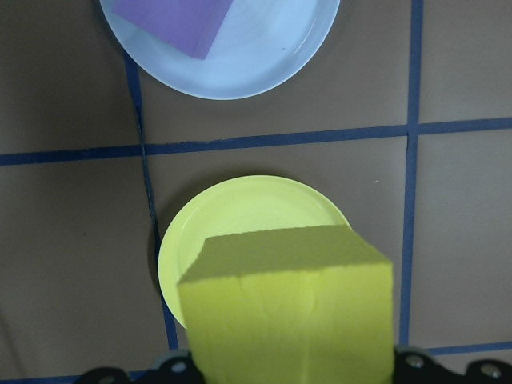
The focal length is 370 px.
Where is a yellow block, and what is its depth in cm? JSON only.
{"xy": [285, 306], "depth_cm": 10.5}
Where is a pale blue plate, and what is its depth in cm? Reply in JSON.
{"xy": [267, 39], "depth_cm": 30.9}
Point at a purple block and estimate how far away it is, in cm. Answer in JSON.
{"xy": [187, 24], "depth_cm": 30.3}
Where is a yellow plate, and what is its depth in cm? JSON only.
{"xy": [248, 203], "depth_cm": 34.8}
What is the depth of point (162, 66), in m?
0.31
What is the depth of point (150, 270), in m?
0.37
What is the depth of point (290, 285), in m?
0.10
